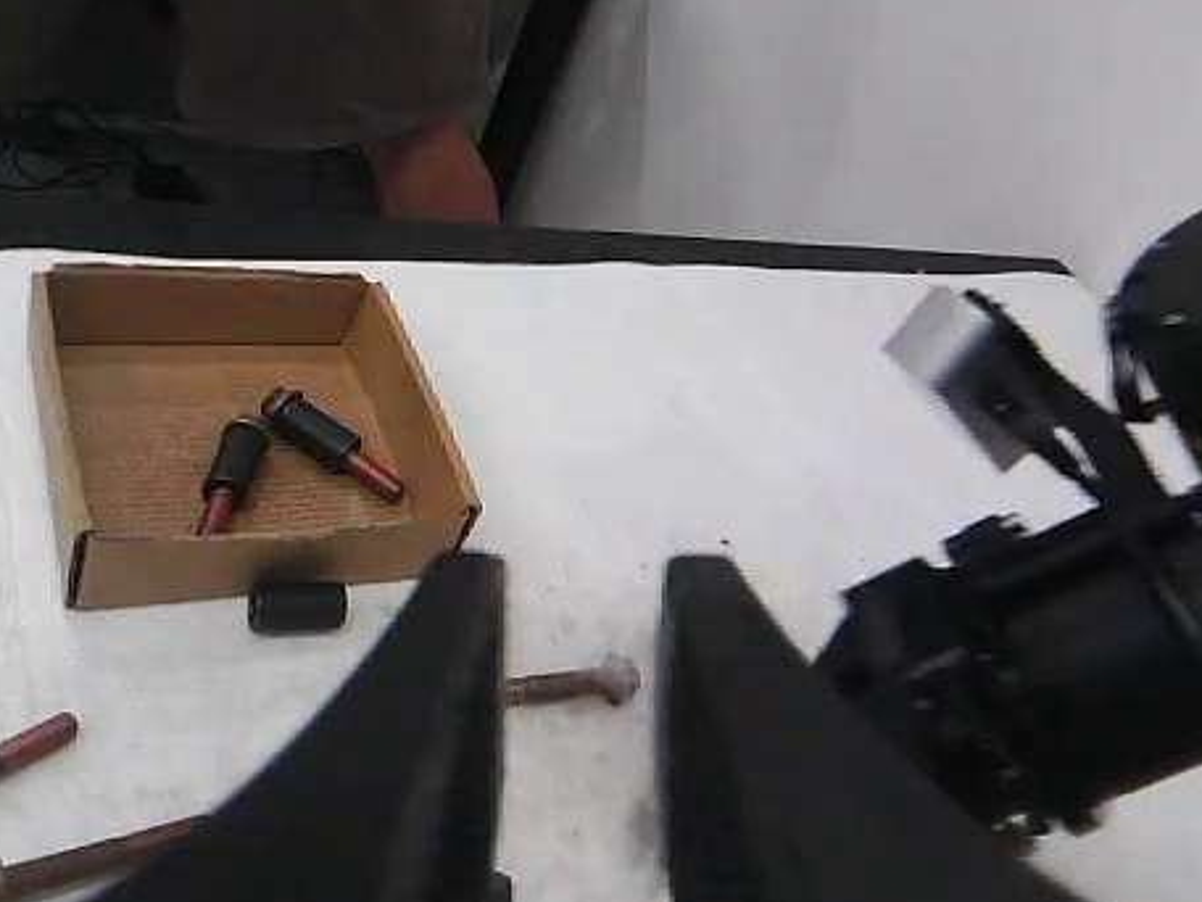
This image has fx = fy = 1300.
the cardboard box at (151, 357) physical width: 16 cm.
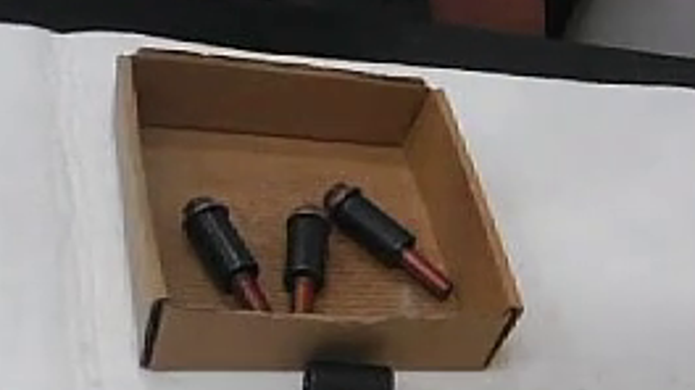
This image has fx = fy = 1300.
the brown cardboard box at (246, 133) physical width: 16 cm.
